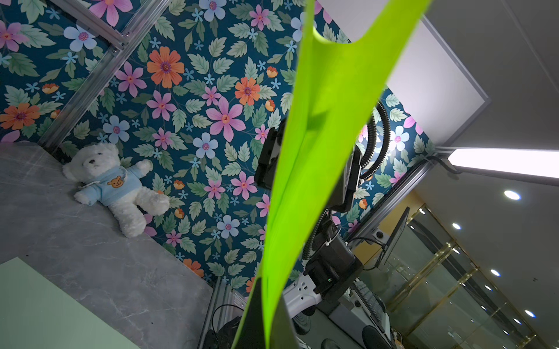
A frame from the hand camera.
* **distance camera to the spot at 410,116:** 28.6 inches
* **the spot at 61,140 observed depth:** 26.3 inches
* **distance from the spot at 434,105 to the spot at 61,140:** 52.7 inches
* **dist the spot at 183,101 to the spot at 226,272:** 25.2 inches
